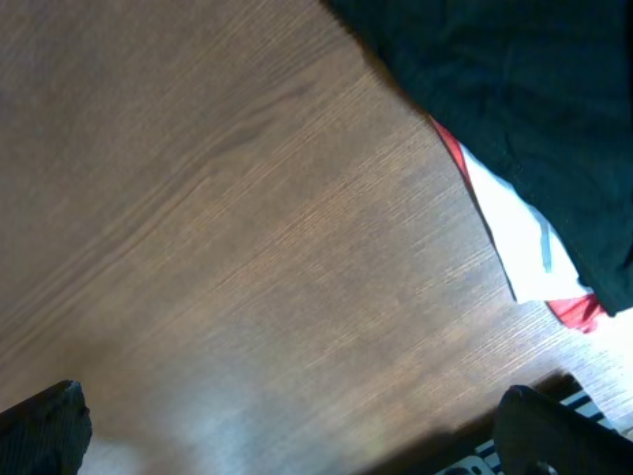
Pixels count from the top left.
- the black garment seen at [576, 88] relative to gripper (cm): 18.6 right, 4.5 up, 23.5 forward
